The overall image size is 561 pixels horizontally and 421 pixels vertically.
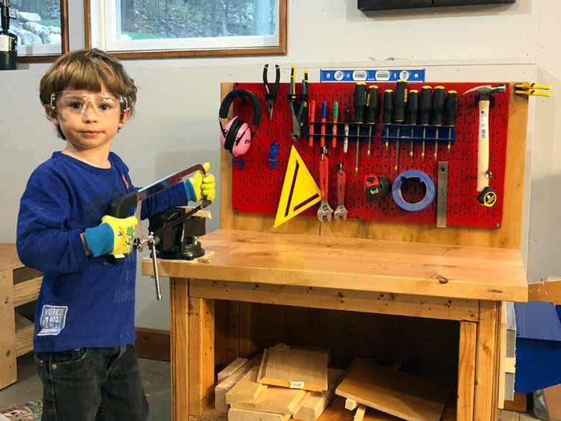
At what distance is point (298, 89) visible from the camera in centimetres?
177

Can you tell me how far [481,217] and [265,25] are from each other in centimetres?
129

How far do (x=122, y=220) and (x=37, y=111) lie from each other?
1.66 meters

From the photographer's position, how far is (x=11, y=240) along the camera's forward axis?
8.88 feet

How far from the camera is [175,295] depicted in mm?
1480

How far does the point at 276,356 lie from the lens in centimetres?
177

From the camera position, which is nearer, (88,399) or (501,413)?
(88,399)

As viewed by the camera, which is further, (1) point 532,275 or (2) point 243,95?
(1) point 532,275

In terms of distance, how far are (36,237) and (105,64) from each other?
0.45 metres

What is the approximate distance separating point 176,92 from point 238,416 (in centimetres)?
145

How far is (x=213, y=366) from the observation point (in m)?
1.56

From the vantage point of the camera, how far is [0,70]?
8.64 ft

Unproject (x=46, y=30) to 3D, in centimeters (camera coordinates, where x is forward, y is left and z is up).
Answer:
(271, 114, 88)

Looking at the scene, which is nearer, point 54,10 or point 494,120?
point 494,120

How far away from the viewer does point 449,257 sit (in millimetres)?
1494

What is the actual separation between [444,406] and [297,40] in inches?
58.4

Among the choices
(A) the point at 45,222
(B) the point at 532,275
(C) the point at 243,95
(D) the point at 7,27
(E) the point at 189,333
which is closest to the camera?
(A) the point at 45,222

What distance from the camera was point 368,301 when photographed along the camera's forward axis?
1.34 m

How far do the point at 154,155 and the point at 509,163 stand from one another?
1.49 meters

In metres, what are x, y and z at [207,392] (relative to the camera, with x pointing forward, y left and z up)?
(1.54, 0.20, -0.51)

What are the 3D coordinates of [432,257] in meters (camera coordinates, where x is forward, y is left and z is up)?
(1.49, -0.41, -0.13)

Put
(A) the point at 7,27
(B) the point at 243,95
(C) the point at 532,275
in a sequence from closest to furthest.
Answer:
(B) the point at 243,95 < (C) the point at 532,275 < (A) the point at 7,27

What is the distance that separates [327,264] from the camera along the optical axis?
1.37m
